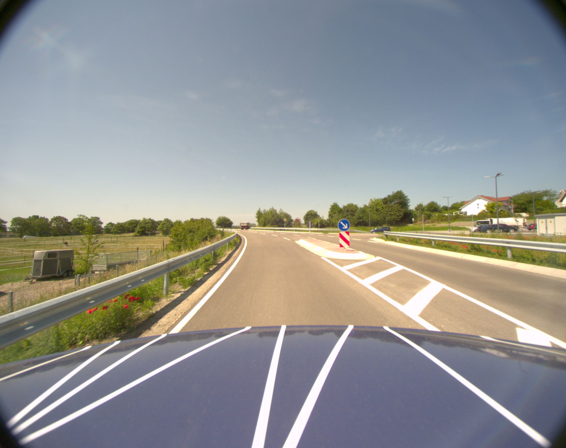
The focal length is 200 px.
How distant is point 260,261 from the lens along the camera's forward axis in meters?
8.79

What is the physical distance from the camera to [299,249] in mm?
12115

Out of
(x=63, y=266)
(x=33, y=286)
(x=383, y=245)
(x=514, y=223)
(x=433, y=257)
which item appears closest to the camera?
(x=433, y=257)

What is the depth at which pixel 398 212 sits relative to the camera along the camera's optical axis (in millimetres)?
69394

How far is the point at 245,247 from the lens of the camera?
46.2 ft

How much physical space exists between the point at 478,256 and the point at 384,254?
3.88 meters

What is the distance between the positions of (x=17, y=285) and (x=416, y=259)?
2927cm

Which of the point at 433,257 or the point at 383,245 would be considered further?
the point at 383,245

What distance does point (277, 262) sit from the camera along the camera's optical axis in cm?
855

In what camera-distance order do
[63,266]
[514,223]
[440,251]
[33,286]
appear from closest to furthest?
1. [440,251]
2. [33,286]
3. [63,266]
4. [514,223]

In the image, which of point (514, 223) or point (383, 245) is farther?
point (514, 223)

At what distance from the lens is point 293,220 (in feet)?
227

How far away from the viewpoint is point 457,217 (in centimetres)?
7481

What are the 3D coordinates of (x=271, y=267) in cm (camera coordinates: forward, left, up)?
(753, 46, -157)

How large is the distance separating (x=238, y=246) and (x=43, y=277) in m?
18.2

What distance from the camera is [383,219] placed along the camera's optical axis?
2895 inches

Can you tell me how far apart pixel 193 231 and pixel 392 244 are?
2438 cm

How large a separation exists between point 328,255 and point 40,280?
26.3 m

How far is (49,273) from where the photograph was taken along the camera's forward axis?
59.4ft

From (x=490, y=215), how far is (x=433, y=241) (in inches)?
3193

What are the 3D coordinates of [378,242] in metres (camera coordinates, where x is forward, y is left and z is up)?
(17.14, -8.16, -1.44)

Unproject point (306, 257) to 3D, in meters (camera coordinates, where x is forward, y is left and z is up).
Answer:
(9.52, -1.08, -1.48)
